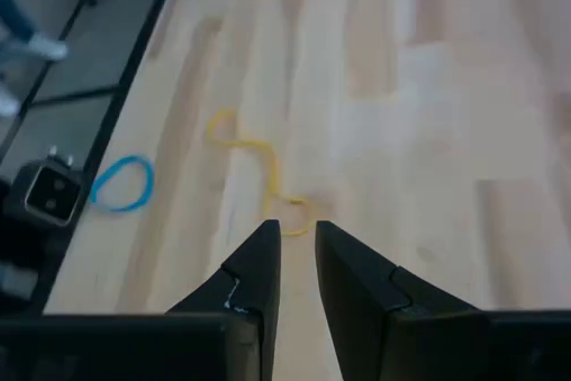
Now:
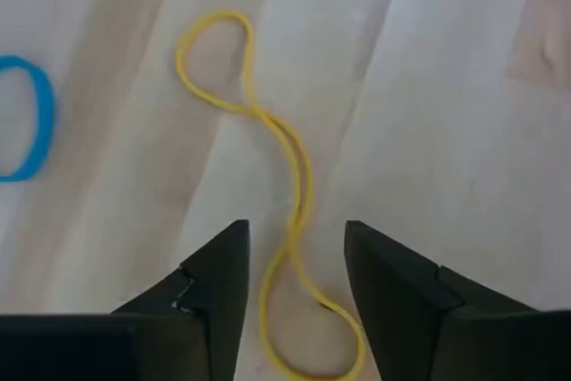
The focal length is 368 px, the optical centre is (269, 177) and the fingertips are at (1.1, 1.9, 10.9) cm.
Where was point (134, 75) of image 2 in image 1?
[188, 146]
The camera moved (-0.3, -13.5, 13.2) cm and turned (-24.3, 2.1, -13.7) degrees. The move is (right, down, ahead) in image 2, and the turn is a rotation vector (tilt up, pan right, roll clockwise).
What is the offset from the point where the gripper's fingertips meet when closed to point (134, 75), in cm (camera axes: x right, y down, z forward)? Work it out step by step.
Match in image 1: (188, 146)
Lens distortion: small
With the camera's turn undone = (188, 146) rotated by (24.3, -2.1, 13.7) degrees = (192, -52)
Parallax in y = -52 - 75 = -127 px
Pixels from centre = -52 - 177 = -229 px
Depth = (focal length · move down - pixels from centre · move ahead) / parallax = (368 · (-13.5) - (-229) · 13.2) / (-127) = (-4968 - (-3022.8)) / (-127) = -1945.2 / (-127) = 15.3 cm
Right of the camera = (x - centre x) · depth / focal length = (134 - 269) · 15.3 / 368 = -5.6 cm
Down from the camera = (y - centre y) · depth / focal length = (75 - 177) · 15.3 / 368 = -4.2 cm
From the fingertips = (right, down, depth) - fingertips = (-5.6, -4.2, 15.3) - (1.1, 1.9, 10.9) = (-6.7, -6.1, 4.4) cm
Between the fingers? no
